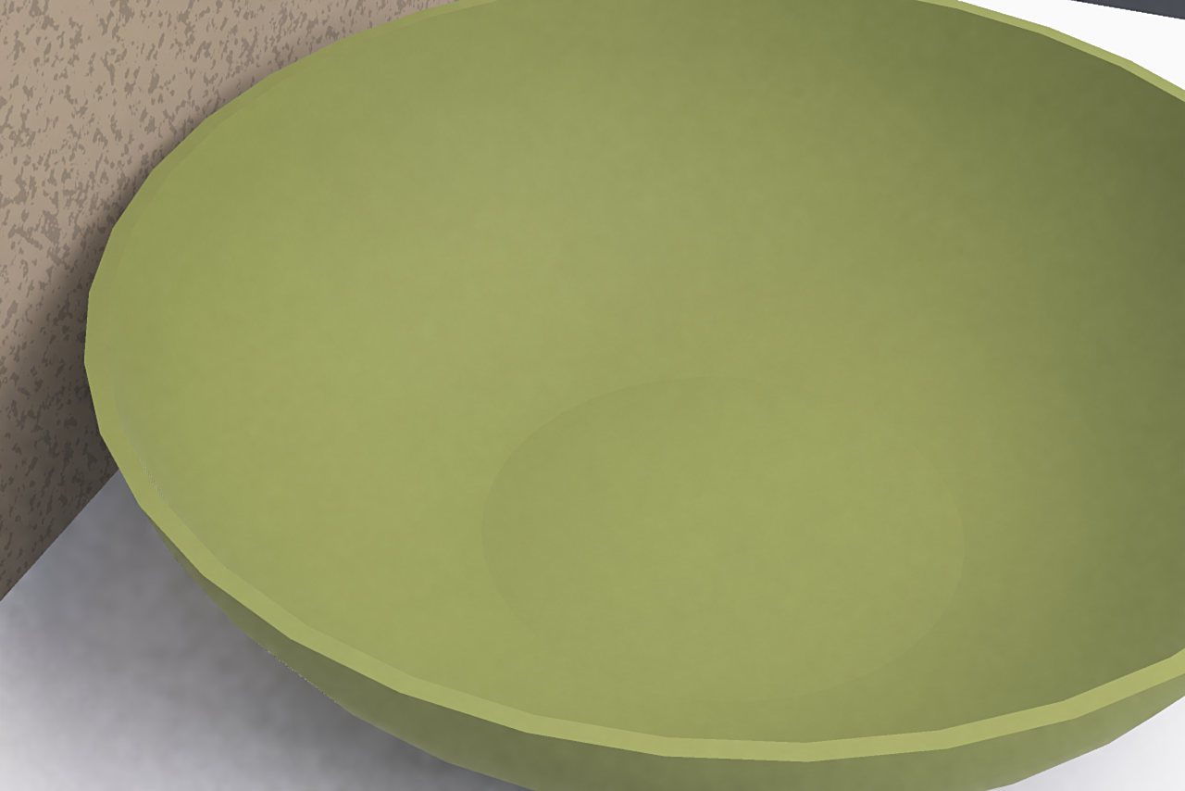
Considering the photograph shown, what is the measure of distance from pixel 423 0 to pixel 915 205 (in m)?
0.112

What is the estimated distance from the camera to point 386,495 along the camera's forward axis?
37.7 cm

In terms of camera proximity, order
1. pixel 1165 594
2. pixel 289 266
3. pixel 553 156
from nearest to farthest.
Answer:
pixel 1165 594, pixel 289 266, pixel 553 156

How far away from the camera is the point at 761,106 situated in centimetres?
42.3

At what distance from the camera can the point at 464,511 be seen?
1.240 feet

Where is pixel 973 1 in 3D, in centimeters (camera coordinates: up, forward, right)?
(8.9, 52.1, 8.6)

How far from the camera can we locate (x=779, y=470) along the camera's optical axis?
387mm

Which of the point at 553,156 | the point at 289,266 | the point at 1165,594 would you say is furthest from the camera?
the point at 553,156

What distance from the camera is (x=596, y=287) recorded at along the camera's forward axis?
0.416 m

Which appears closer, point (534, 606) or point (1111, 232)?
point (534, 606)

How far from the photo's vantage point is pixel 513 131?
0.417 m

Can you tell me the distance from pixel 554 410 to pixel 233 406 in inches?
2.39

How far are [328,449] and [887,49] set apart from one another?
0.127m

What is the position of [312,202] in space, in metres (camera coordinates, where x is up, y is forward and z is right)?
(0.033, 0.395, -0.048)

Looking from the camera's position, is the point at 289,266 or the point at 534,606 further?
the point at 289,266

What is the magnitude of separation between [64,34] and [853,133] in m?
0.148

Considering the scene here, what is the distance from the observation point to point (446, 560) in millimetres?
368

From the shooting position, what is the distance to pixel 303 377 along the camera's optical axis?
38.1 cm

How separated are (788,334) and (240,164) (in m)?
0.103

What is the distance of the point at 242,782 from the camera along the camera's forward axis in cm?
33.8

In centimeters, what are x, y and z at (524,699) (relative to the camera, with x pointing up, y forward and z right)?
(-4.5, 34.3, -1.0)

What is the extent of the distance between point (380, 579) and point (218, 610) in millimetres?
28
